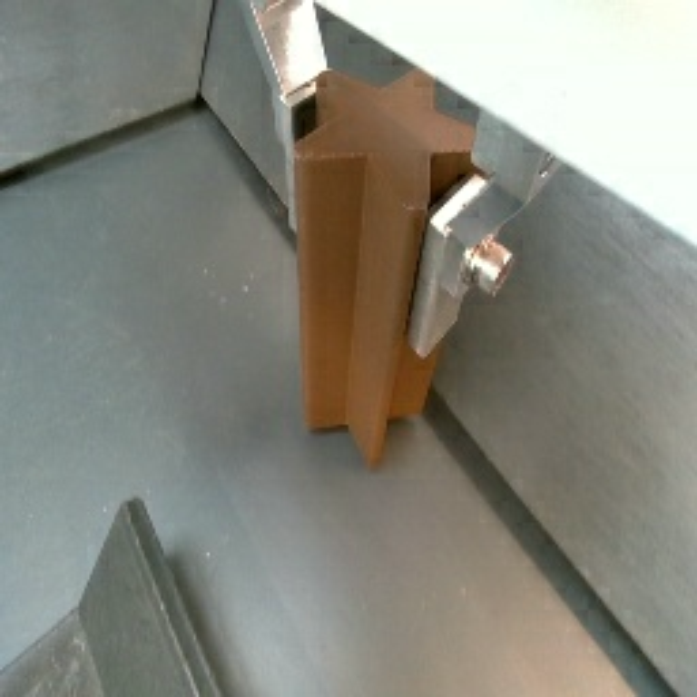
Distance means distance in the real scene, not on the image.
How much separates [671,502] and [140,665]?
178 millimetres

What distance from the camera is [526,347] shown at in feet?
0.573

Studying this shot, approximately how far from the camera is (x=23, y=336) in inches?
8.03

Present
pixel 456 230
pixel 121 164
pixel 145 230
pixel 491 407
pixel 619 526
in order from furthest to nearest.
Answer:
pixel 121 164 > pixel 145 230 > pixel 491 407 > pixel 619 526 > pixel 456 230

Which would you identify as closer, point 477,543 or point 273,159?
point 477,543

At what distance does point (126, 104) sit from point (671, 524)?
0.331 metres

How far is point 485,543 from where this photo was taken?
0.174 metres

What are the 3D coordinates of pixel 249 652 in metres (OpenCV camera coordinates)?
(-0.032, 0.079, 0.149)

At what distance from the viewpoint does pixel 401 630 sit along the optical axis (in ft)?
0.513

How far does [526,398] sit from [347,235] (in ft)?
0.304

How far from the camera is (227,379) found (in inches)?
7.93

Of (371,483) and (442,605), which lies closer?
(442,605)

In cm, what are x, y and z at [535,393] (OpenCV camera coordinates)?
(7.9, 1.3, 17.2)

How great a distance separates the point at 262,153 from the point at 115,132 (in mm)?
103

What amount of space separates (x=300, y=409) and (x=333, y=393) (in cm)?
2.3

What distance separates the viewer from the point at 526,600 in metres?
0.165

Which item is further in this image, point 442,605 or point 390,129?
point 442,605

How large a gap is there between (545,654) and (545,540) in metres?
0.033

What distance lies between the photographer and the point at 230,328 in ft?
0.708

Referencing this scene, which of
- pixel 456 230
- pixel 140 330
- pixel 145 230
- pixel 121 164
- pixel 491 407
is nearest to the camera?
pixel 456 230

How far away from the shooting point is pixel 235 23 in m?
0.286

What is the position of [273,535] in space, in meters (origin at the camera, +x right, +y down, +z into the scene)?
(-0.026, 0.055, 0.169)

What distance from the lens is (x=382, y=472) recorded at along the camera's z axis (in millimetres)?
185
